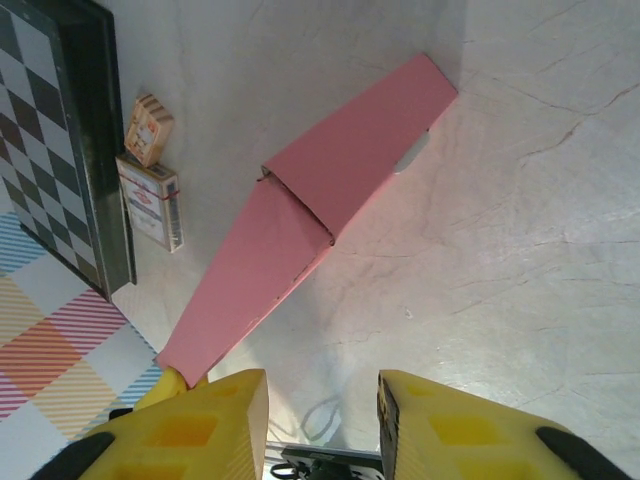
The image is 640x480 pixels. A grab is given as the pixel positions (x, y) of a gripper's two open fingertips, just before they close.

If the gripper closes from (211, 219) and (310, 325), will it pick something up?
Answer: Yes

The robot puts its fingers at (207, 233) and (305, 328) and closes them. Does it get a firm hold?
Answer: Yes

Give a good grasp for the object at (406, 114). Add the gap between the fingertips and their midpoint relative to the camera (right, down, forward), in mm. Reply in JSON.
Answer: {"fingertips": [[216, 248], [290, 319]], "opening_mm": 52, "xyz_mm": [-31, 21, 197]}

